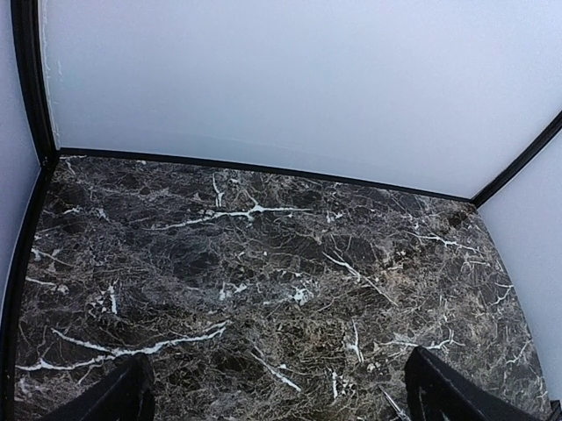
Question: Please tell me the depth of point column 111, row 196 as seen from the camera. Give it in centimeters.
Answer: Around 42.2 cm

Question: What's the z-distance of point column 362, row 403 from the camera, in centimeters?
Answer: Around 6.6 cm

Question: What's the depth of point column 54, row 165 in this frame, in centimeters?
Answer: Around 41.6 cm

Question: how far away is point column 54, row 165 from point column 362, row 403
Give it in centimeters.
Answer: Around 54.4 cm

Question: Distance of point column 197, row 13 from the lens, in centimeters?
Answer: Around 33.2 cm

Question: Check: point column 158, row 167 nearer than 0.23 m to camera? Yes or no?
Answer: No

